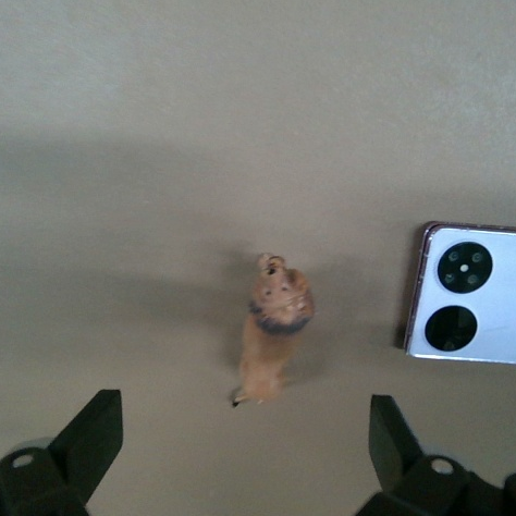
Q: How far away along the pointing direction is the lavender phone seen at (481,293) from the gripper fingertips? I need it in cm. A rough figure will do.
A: 8 centimetres
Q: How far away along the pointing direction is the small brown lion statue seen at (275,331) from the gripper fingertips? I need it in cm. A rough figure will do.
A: 4 centimetres
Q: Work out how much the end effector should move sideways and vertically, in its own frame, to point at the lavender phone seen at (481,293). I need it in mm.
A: right: 131 millimetres; up: 35 millimetres
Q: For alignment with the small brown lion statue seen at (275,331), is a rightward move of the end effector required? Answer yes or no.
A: yes
